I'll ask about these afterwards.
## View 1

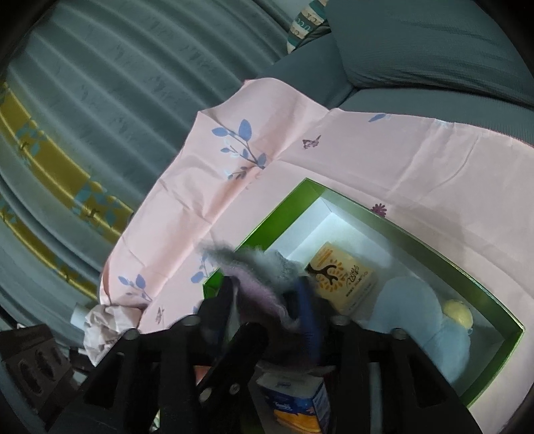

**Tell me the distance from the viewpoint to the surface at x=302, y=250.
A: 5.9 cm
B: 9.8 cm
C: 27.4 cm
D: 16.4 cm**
C: 27.4 cm

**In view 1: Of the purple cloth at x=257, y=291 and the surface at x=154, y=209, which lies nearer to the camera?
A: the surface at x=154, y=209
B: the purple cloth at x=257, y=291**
B: the purple cloth at x=257, y=291

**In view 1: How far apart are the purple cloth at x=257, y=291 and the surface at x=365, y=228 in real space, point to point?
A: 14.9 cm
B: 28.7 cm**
A: 14.9 cm

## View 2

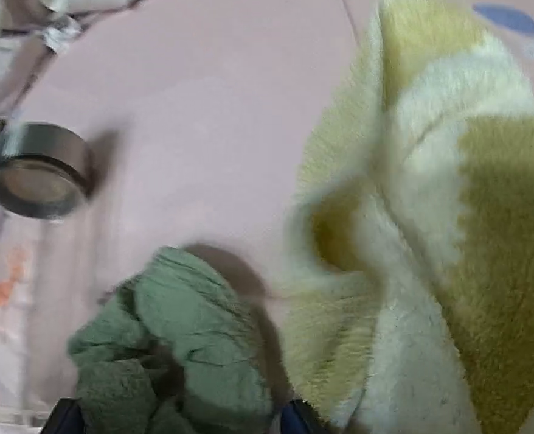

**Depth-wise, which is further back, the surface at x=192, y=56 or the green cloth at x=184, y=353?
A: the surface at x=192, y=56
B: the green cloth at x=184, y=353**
A: the surface at x=192, y=56

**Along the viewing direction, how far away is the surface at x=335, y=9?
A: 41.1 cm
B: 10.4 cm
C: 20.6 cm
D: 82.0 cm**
C: 20.6 cm

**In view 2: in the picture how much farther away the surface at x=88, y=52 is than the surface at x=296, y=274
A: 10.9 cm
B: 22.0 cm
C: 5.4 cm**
B: 22.0 cm

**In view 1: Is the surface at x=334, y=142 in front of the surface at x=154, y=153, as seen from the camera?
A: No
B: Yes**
B: Yes

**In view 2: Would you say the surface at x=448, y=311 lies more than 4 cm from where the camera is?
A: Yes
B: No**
A: Yes

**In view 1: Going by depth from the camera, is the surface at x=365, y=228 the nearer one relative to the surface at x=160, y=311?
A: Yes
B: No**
A: Yes

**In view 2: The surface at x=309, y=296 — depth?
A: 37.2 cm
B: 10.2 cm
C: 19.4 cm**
B: 10.2 cm

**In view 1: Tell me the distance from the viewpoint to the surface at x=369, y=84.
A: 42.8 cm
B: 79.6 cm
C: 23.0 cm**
A: 42.8 cm

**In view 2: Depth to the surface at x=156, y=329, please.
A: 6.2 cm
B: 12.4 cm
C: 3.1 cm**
B: 12.4 cm

